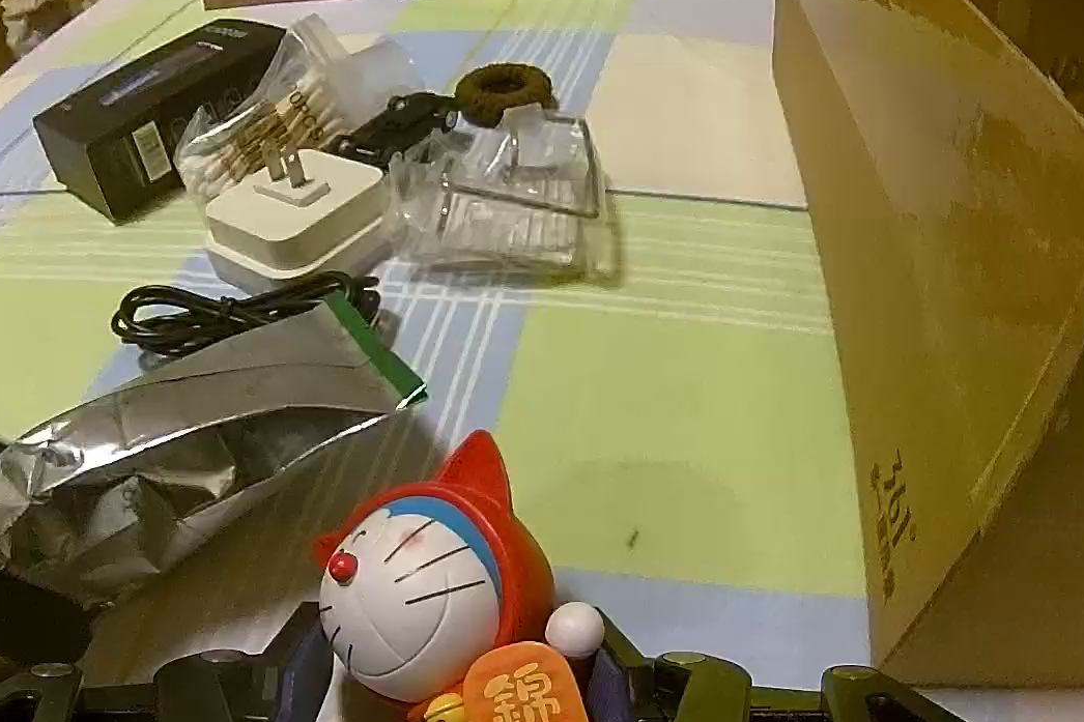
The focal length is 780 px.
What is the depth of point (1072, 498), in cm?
9.6
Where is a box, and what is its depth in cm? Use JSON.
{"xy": [1030, 116], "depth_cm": 8.6}
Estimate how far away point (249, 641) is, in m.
0.188
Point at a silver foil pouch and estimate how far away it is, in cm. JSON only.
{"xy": [120, 486], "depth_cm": 15.6}
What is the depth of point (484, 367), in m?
0.241
